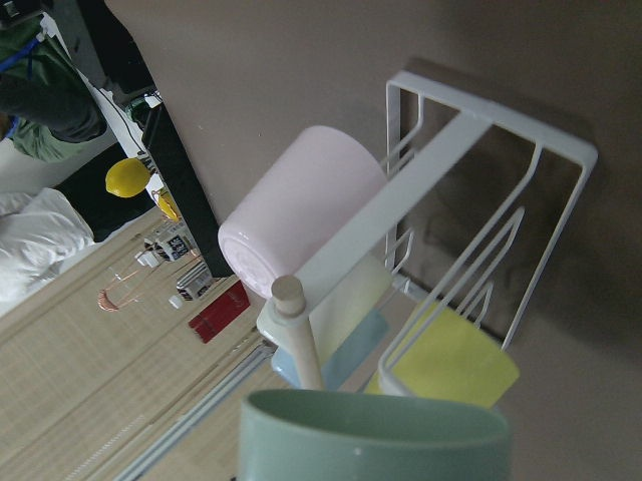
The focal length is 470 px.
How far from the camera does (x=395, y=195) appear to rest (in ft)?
0.768

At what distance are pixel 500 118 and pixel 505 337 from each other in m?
0.262

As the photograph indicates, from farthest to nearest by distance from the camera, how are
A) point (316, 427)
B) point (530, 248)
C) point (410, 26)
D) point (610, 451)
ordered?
point (610, 451) > point (530, 248) > point (410, 26) > point (316, 427)

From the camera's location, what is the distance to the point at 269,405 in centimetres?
17.5

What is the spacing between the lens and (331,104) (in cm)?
38.6

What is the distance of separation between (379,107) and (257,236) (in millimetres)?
170

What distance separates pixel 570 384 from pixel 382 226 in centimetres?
32.0

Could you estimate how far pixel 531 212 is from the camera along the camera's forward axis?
0.319m

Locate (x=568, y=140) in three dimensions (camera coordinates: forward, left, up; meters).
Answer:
(0.254, -0.135, 0.056)

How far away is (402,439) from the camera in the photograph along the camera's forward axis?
0.173 meters

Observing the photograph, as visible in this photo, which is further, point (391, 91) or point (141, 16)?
point (141, 16)

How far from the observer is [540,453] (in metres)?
0.587

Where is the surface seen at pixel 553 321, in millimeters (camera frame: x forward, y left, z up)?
(385, -192, -65)

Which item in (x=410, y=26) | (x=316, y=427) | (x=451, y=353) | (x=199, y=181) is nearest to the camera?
(x=316, y=427)

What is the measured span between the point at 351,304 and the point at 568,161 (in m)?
0.159

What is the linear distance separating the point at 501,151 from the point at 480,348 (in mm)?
131

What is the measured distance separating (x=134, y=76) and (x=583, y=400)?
65.6 cm

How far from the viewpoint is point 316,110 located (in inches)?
16.08

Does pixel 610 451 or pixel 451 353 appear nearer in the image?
pixel 451 353

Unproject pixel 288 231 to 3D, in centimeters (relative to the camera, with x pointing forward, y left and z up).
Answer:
(23.5, 1.7, 0.5)

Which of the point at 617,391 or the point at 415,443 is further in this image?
the point at 617,391

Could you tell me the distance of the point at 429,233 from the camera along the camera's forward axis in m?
0.420

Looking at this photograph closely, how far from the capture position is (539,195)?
0.996 ft
